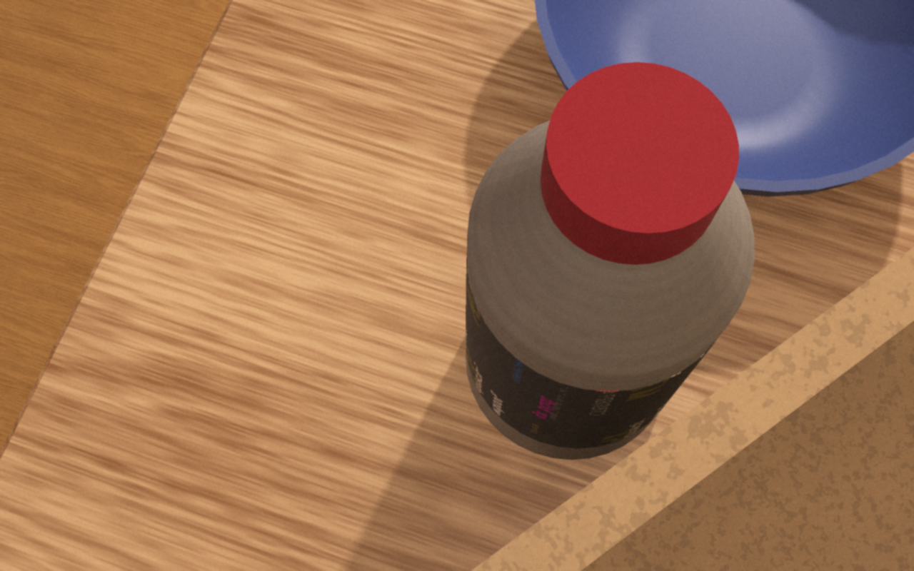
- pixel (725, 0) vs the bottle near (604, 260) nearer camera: the bottle near (604, 260)
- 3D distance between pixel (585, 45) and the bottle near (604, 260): 139 mm
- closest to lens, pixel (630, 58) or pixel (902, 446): pixel (902, 446)
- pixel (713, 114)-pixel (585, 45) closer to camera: pixel (713, 114)
